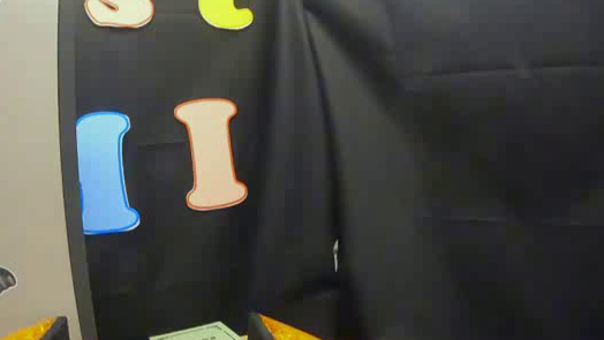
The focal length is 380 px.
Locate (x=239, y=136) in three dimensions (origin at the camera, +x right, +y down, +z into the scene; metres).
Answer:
(-0.183, -0.111, 1.070)

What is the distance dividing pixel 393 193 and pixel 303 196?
24.4 centimetres

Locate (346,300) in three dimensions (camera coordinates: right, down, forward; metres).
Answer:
(0.124, 0.333, 0.814)

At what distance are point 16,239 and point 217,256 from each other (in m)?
0.80

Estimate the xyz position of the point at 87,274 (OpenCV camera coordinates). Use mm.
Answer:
(-199, 119, 296)

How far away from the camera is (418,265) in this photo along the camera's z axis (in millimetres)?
728

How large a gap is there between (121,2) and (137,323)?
3.425ft

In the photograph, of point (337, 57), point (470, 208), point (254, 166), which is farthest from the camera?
point (254, 166)

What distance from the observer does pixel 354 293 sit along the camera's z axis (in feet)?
2.63

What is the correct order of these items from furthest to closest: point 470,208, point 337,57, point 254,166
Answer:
point 254,166 > point 337,57 > point 470,208

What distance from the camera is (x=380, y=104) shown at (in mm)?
824

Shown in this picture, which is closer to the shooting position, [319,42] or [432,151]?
[432,151]

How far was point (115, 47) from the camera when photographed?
86.0cm

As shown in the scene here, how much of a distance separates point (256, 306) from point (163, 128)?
24.52 inches

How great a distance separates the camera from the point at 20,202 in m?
0.26

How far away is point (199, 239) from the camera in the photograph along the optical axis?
1.01 meters

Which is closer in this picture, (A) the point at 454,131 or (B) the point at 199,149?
(A) the point at 454,131

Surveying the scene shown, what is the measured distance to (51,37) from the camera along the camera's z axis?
26.5 centimetres

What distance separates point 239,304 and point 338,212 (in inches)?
17.44

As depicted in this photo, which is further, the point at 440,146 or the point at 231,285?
the point at 231,285

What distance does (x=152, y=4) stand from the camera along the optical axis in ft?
3.02

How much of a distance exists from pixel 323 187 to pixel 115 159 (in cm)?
53.0

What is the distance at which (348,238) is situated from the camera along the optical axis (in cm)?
83.3
